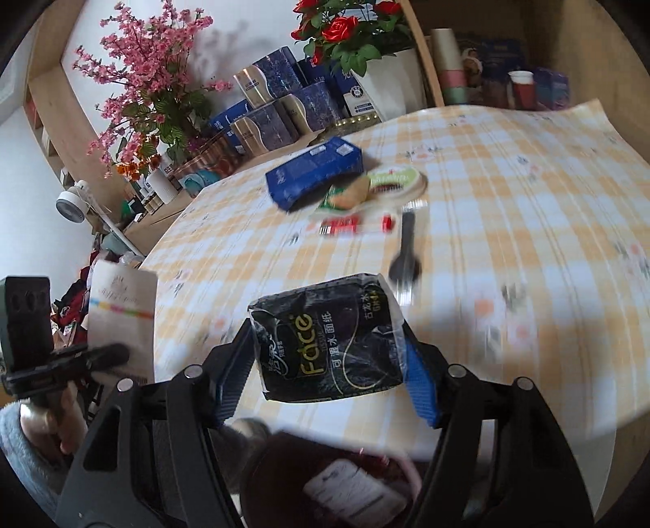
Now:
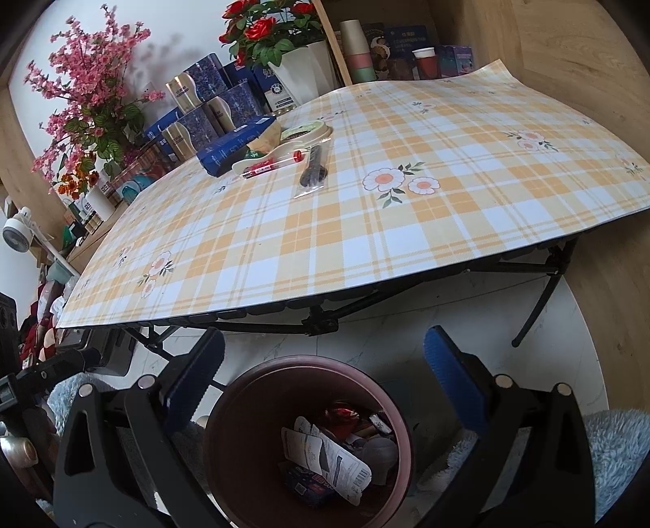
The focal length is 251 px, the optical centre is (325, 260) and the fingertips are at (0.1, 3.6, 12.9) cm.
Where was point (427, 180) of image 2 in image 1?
[526, 326]
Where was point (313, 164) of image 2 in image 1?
[405, 249]
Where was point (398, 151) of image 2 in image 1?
[505, 257]
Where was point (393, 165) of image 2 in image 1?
[496, 283]
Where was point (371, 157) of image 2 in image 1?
[474, 259]
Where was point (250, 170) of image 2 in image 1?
[329, 227]
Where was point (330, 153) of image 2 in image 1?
[425, 232]
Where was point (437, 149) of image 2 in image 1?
[545, 264]
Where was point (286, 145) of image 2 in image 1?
[374, 205]
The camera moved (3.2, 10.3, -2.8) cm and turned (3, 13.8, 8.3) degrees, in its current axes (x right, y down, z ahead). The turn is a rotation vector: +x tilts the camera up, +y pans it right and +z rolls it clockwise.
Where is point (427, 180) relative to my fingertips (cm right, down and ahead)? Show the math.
In image 1: (526, 326)
Lens distortion: too large to triangulate
Depth by eye ≈ 19.1 cm
Right of the camera ≈ 8.6 cm
Down from the camera ≈ -6.7 cm
From the fingertips = (right, down, depth) - fingertips = (8.6, -6.7, 19.1) - (0.1, 3.6, 12.9) = (8.5, -10.3, 6.2) cm
If I closed now, would that point be between the fingertips? no
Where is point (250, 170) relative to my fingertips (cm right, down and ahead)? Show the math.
In image 1: (329, 227)
Lens distortion: too large to triangulate
Depth by eye ≈ 30.9 cm
Right of the camera ≈ -10.0 cm
Down from the camera ≈ -12.0 cm
From the fingertips = (right, down, depth) - fingertips = (-10.0, -12.0, 30.9) - (0.1, 3.6, 12.9) = (-10.1, -15.6, 18.0) cm
If I closed now, would that point be between the fingertips? no
